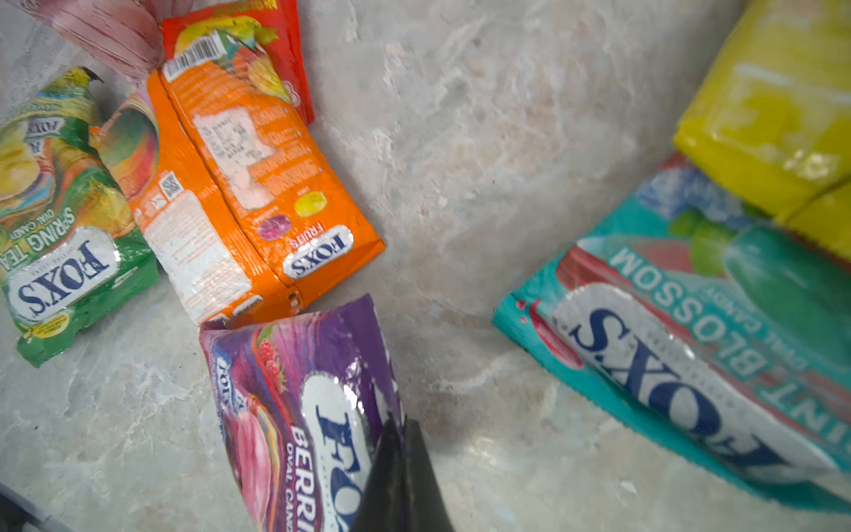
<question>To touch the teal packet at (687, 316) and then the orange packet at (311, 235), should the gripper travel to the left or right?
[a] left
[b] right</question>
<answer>[a]</answer>
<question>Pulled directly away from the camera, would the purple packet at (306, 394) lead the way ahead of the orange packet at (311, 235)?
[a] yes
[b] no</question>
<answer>[b]</answer>
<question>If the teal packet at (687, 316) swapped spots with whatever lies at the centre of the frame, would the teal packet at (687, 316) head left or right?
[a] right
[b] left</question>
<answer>[b]</answer>
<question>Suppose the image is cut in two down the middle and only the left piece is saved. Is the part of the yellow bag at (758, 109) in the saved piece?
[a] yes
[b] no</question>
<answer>[b]</answer>
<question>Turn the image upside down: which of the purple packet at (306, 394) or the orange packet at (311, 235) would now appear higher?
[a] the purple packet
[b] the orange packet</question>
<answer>[a]</answer>
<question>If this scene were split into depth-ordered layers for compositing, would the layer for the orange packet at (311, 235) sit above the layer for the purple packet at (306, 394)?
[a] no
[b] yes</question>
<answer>[a]</answer>
